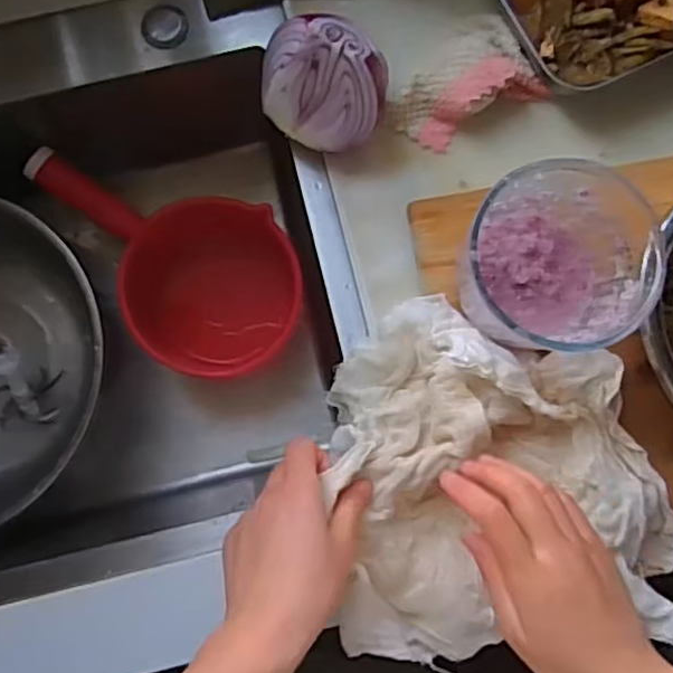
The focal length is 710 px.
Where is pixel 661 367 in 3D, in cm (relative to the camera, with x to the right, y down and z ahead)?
(20.4, 1.8, 45.4)

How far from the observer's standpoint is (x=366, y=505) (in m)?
0.486

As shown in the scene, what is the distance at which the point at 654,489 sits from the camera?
496mm

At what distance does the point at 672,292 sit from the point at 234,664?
37.9cm

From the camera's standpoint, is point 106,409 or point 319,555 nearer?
point 319,555

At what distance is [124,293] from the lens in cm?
65.8

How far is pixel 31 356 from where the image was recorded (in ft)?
2.396

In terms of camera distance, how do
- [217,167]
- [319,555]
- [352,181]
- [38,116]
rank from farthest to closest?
[217,167]
[38,116]
[352,181]
[319,555]

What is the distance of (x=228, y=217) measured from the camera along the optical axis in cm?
66.5

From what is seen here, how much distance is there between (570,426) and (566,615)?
0.458 feet

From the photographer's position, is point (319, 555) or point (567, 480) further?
point (567, 480)

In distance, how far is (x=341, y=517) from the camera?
18.04 inches

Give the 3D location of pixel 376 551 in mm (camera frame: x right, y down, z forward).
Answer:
(27, 146, 500)

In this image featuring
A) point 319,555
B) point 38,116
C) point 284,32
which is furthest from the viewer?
point 38,116

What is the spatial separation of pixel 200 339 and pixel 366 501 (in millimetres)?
295

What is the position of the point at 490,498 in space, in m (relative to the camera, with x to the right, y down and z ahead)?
(0.089, 0.093, 0.424)

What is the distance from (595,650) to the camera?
40.2cm

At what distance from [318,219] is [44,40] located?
1.332 ft

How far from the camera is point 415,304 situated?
522 mm

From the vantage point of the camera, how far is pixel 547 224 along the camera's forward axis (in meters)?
0.510

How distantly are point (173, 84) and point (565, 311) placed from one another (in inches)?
16.84

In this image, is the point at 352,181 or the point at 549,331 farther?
the point at 352,181
